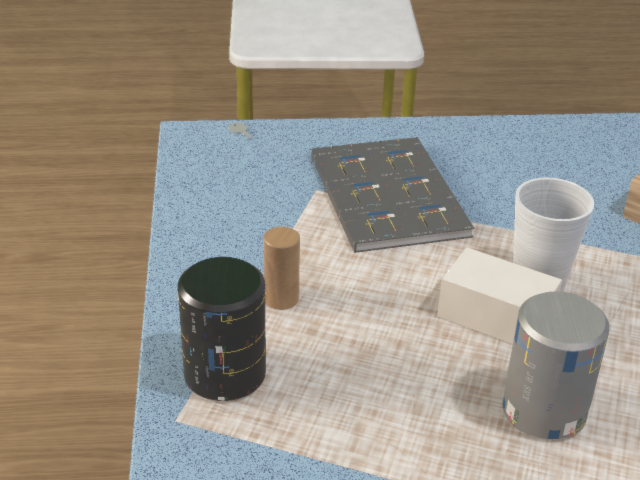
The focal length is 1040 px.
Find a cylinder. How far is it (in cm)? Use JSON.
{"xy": [281, 267], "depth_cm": 98.8}
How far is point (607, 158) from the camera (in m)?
1.267
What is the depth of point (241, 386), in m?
0.908
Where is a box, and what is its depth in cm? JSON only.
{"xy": [489, 293], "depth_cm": 97.4}
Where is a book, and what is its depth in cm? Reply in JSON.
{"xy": [390, 195], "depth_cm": 116.6}
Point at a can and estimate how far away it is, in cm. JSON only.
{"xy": [554, 364], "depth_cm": 83.6}
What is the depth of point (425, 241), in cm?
111.6
